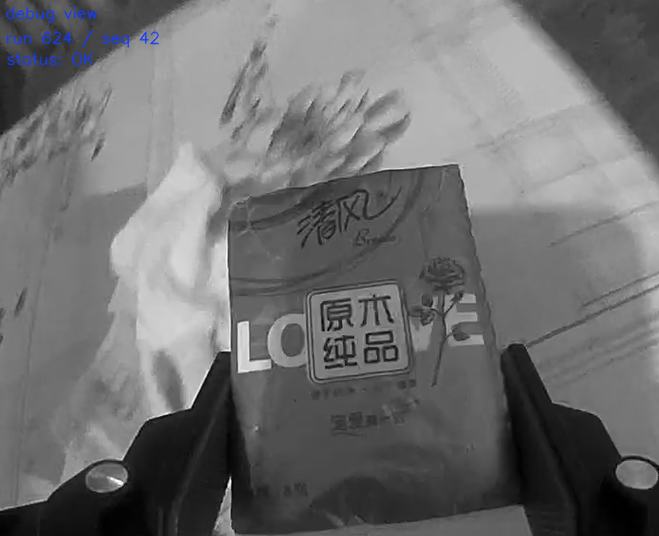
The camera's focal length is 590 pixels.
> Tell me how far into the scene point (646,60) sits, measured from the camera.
32.1 inches
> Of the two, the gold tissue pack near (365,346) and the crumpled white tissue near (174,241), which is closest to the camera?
the gold tissue pack
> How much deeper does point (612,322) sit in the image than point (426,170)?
2.6 inches
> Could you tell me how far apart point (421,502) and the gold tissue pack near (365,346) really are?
1.1 inches
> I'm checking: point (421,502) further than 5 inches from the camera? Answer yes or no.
no
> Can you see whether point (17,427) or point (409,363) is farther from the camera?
point (17,427)
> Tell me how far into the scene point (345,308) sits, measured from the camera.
4.1 inches
